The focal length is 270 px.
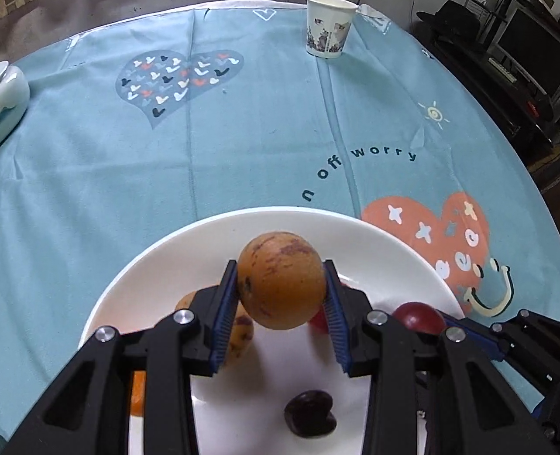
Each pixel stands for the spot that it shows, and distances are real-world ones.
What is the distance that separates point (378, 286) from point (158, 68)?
342 millimetres

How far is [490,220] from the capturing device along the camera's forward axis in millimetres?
221

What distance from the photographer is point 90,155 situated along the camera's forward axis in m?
0.207

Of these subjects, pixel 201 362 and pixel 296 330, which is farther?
pixel 296 330

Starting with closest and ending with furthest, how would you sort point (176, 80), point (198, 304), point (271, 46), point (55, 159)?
point (198, 304), point (55, 159), point (176, 80), point (271, 46)

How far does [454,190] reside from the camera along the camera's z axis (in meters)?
0.232

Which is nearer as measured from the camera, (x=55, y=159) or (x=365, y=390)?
(x=365, y=390)

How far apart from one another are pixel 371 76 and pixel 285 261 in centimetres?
31.7

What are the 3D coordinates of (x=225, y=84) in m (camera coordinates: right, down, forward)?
(-0.062, -0.159, 0.267)

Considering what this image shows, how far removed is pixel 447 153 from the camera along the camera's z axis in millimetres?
252

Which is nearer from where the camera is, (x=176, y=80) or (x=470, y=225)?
(x=470, y=225)

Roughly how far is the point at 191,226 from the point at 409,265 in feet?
0.468

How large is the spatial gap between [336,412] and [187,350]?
0.426ft

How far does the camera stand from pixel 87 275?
16.3 centimetres

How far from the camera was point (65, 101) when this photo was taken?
0.765 feet

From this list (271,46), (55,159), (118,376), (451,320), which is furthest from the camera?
(271,46)

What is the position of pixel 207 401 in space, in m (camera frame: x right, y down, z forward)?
(-0.044, 0.110, 0.138)

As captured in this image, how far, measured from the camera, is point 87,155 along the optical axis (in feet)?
0.678

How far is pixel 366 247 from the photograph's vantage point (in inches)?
6.74

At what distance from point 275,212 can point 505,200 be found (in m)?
0.275

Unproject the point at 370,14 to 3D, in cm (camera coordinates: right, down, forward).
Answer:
(19.4, -43.9, 40.5)

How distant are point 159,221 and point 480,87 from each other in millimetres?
1064

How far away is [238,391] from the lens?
14.3cm
